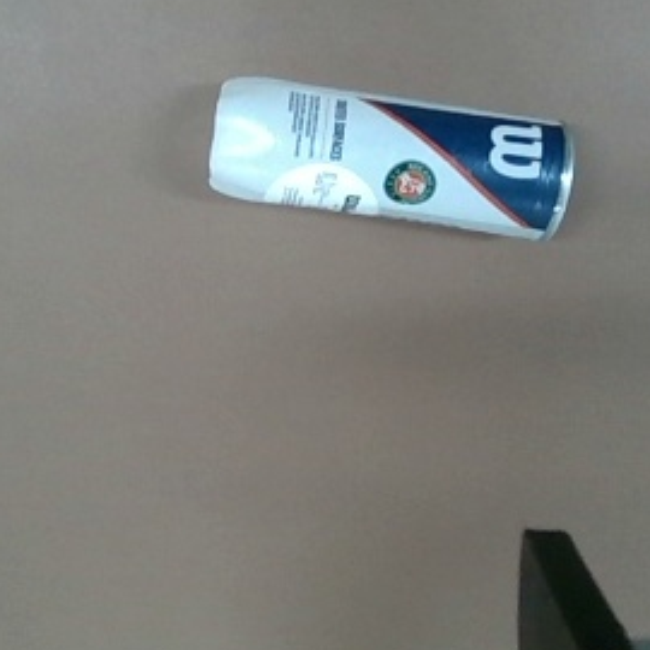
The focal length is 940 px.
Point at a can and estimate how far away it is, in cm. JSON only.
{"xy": [309, 148], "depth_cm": 54.2}
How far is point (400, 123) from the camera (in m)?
0.546
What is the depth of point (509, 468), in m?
0.651
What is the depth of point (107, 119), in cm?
60.7
